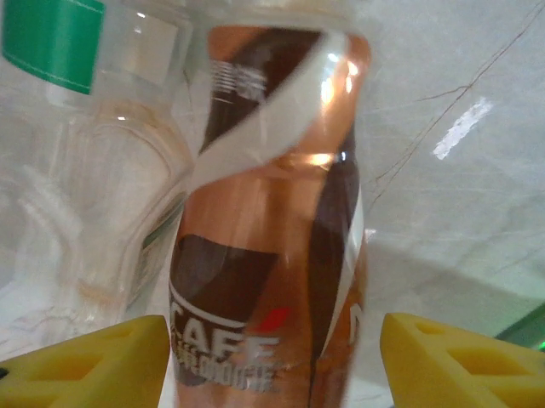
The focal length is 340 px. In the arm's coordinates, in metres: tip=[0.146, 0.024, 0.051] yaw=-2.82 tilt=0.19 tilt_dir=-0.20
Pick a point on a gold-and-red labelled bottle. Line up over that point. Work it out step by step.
Gold-and-red labelled bottle: at (267, 271)
Where the gripper would land: (273, 331)
Error right in the image ≈ 0.002 m
Error up in the image ≈ 0.028 m
Image right, in the arm's axes = (cos(yaw), sin(yaw)) = (cos(-2.82), sin(-2.82)) = (-0.949, -0.316)
Image up, in the arm's axes = (-sin(yaw), cos(yaw)) = (0.316, -0.949)
Move = error right × image right + error up × image up = 0.002 × (-0.949, -0.316) + 0.028 × (0.316, -0.949) = (0.007, -0.027) m
New position = tip + move = (0.146, 0.024) + (0.007, -0.027) = (0.153, -0.003) m
Length of the move = √(0.007² + (-0.027)²) = 0.028 m
Lined up already (within 0.02 m)? 0.028 ≥ 0.02, so no
